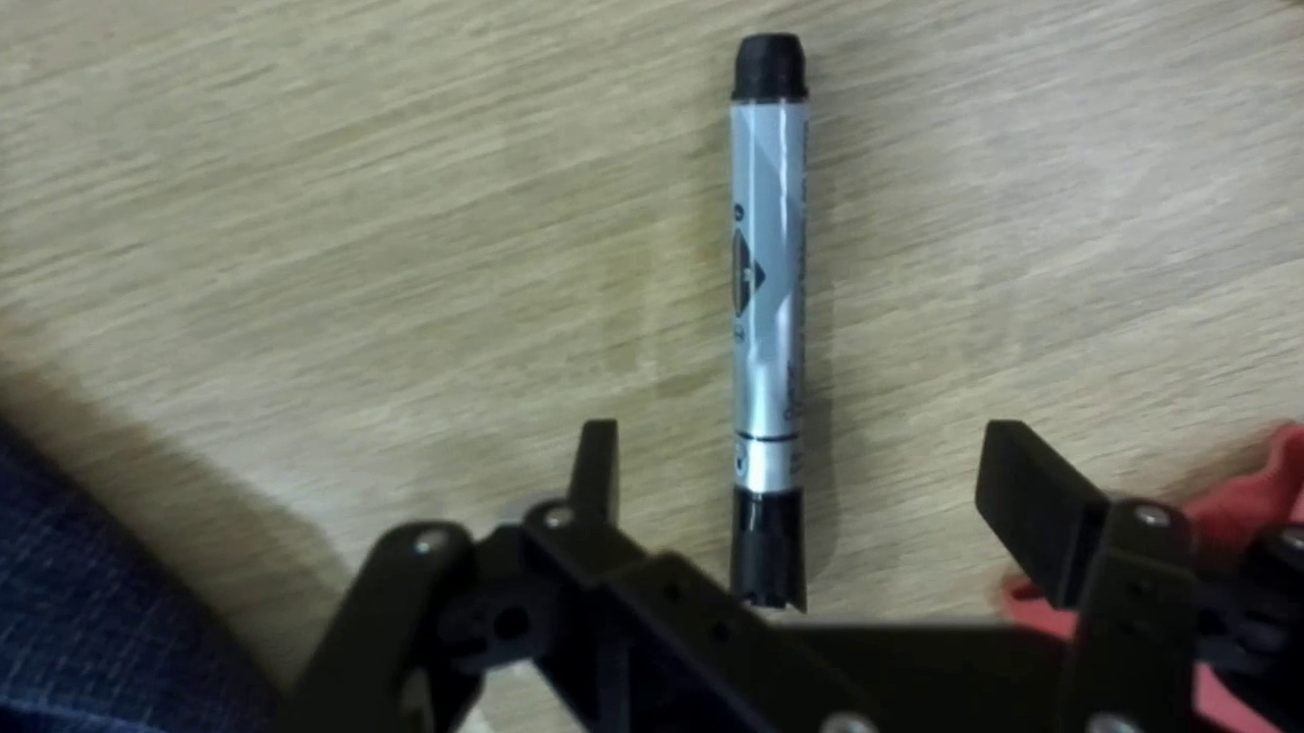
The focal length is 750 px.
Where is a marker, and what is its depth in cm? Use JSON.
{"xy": [767, 110], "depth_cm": 14.8}
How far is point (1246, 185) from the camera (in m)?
0.169
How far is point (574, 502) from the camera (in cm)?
12.4
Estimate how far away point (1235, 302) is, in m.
0.177
